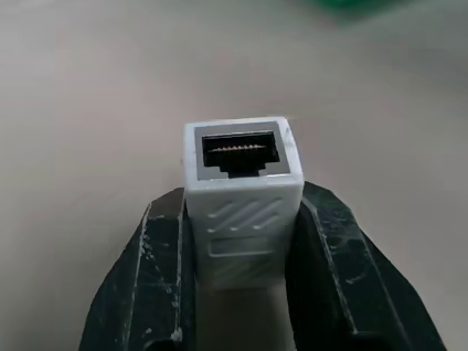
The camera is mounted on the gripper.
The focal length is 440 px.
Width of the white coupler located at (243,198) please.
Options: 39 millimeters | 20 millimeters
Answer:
20 millimeters
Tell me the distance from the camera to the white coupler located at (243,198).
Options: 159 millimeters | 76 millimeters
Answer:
76 millimeters
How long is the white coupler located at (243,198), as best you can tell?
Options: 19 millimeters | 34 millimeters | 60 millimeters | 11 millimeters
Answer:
34 millimeters
